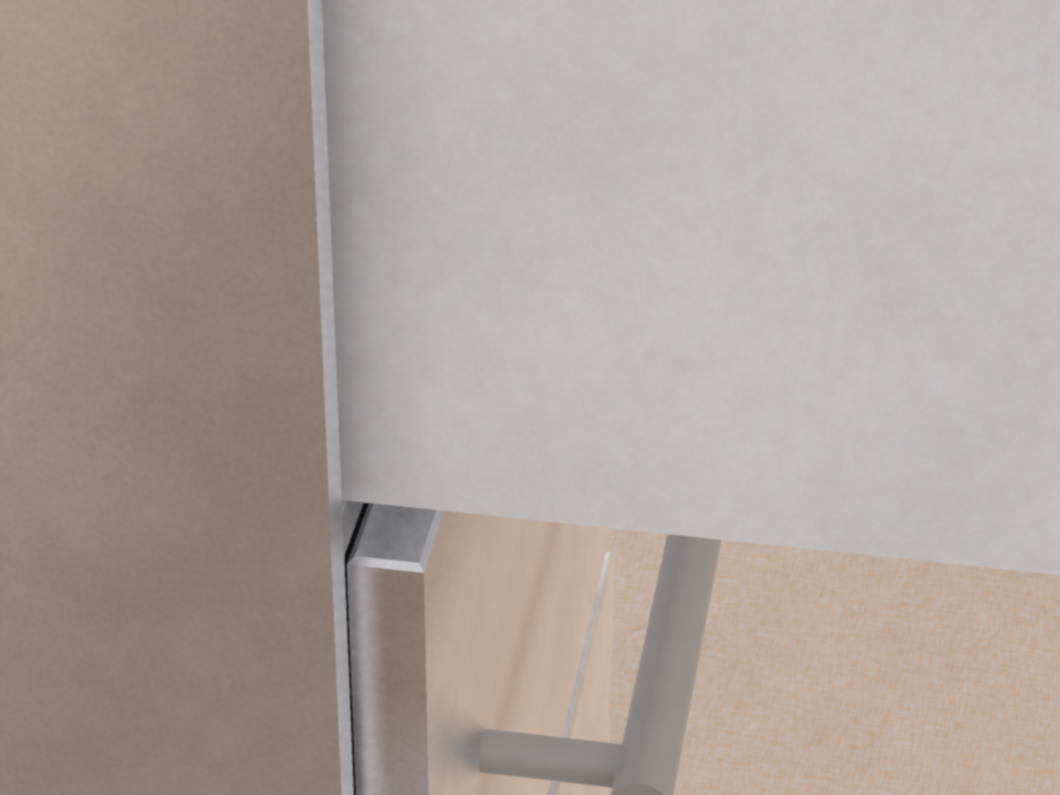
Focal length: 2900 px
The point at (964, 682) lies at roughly 227.1 cm from the camera.
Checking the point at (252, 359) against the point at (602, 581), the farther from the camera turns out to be the point at (602, 581).
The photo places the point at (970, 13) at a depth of 37.8 cm.
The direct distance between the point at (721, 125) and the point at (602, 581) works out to 33.0 cm.
